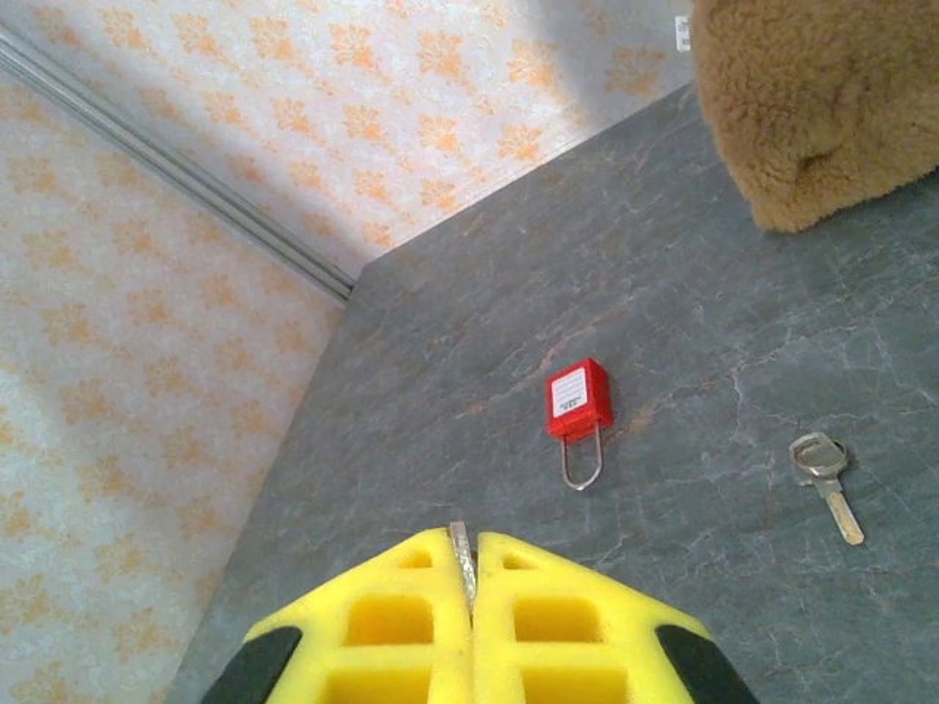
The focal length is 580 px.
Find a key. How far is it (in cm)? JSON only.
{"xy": [819, 458], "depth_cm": 26.0}
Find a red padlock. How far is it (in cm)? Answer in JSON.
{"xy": [578, 389], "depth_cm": 37.4}
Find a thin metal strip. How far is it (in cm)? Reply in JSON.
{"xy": [173, 172], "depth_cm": 78.5}
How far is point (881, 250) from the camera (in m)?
0.297
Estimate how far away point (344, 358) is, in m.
0.752
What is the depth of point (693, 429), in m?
0.321
